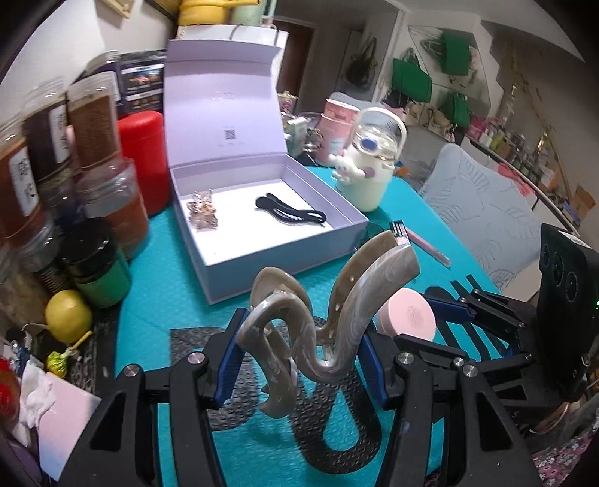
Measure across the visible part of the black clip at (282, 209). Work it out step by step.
Physical size ≈ 11.1 cm
Endpoints: (255, 199), (321, 224)
Apparent size = √((321 − 255)² + (224 − 199)²) = 71 px
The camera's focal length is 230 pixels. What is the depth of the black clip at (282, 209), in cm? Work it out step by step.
Distance from the camera = focal length × physical size / apparent size = 230 × 11.1 / 71 = 36.0 cm
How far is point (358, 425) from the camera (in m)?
0.161
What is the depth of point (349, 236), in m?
0.298
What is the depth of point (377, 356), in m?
0.079
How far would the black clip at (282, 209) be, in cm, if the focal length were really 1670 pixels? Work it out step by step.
Distance from the camera = focal length × physical size / apparent size = 1670 × 11.1 / 71 = 261.1 cm
